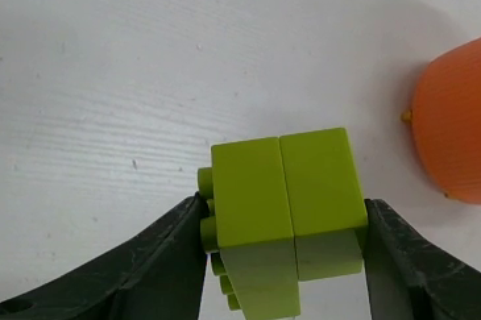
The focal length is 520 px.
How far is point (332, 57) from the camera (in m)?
0.427
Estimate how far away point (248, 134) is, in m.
0.369
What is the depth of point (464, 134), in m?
0.401
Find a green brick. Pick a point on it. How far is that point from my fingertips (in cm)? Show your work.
Where the fingertips would meet: pixel (283, 209), depth ≈ 14.9 cm
Green brick: pixel (322, 179), depth ≈ 13.6 cm
Ahead = object depth - fingertip depth = 13.6 - 14.9 = -1.3 cm
Right of the fingertips ≈ 1.1 cm
Down from the fingertips ≈ -0.9 cm
Distance = √(ahead² + right² + down²) = √((-1.3)² + 1.1² + (-0.9)²) = 1.9 cm
